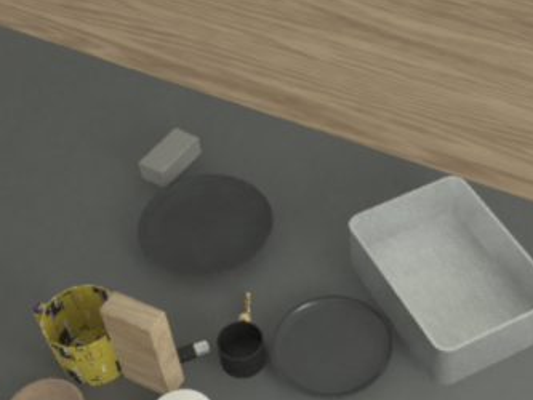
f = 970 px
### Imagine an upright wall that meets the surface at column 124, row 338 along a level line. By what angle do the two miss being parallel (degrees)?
0°

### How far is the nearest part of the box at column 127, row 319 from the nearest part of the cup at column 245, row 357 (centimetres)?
4.3cm

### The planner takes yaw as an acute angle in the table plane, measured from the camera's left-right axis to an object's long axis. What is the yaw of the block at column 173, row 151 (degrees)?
54°

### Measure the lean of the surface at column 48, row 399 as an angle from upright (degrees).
90°

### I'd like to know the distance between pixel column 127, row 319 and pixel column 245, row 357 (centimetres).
16.2cm

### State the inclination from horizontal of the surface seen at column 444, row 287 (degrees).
0°

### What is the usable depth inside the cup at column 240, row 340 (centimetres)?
3.1cm

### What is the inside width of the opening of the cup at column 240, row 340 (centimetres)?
4.9cm

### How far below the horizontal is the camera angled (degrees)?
47°

